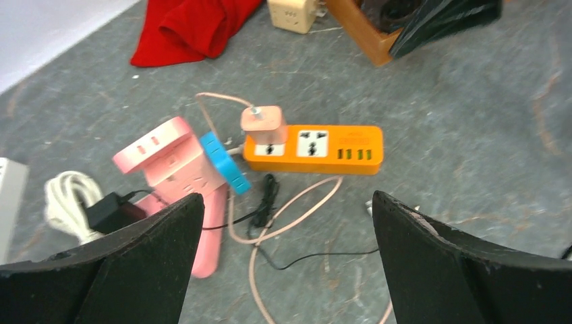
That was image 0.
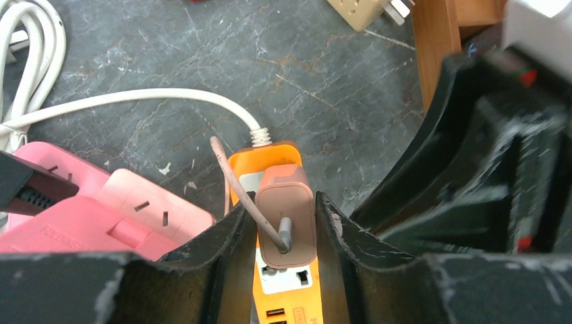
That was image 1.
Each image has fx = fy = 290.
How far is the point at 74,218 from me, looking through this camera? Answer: 12.3 centimetres
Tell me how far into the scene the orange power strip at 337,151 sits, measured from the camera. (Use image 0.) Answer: 32.9 centimetres
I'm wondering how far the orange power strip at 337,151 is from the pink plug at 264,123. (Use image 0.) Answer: 8.9 centimetres
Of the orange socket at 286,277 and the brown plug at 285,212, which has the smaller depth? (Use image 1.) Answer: the brown plug
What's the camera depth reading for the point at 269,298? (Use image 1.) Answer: 19.7 centimetres
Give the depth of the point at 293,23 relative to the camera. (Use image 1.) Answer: 25.5 centimetres
